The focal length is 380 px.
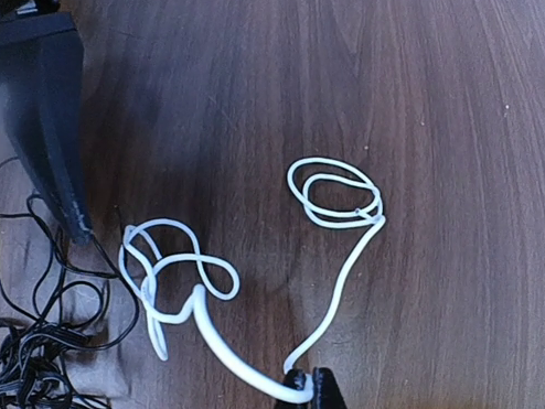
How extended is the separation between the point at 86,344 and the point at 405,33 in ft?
1.031

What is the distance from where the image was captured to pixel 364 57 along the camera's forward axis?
25.2cm

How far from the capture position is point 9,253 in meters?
0.199

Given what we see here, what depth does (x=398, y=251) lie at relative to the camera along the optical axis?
0.223 m

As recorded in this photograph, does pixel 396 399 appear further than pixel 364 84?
No

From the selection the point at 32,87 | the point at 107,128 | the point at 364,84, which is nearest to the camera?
the point at 32,87

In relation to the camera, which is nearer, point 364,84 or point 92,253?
point 92,253

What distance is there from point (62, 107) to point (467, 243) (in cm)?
24.3

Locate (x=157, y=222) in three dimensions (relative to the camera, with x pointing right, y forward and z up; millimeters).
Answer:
(-66, 207, -10)

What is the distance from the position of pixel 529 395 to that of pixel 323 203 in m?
0.215

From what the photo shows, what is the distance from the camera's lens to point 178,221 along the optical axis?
21.5 cm

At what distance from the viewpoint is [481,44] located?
270 mm

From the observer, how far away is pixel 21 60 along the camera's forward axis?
0.357 feet

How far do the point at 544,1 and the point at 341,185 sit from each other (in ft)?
1.156

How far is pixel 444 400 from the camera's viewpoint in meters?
0.204

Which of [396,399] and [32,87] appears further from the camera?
[396,399]

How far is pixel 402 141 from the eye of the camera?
240 mm

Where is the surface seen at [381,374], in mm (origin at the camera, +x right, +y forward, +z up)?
(64, 206, -104)

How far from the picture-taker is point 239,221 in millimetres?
219

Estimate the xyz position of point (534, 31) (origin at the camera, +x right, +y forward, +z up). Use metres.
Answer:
(0.265, 0.286, 0.176)

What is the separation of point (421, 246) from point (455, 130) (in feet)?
0.301

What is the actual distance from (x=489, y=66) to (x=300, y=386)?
0.301m

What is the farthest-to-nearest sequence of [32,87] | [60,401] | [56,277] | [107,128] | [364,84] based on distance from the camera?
[364,84]
[107,128]
[56,277]
[60,401]
[32,87]
